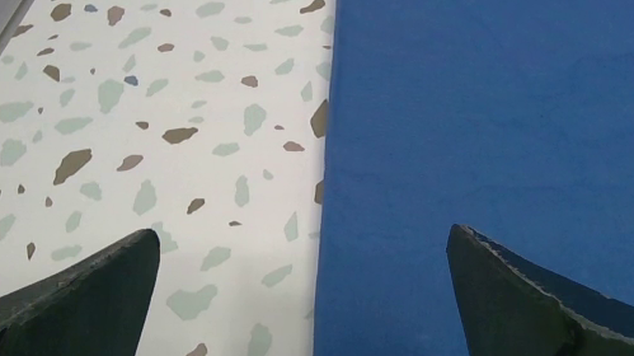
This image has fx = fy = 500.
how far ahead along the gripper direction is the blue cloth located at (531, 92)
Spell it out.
twelve centimetres
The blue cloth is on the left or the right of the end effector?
right
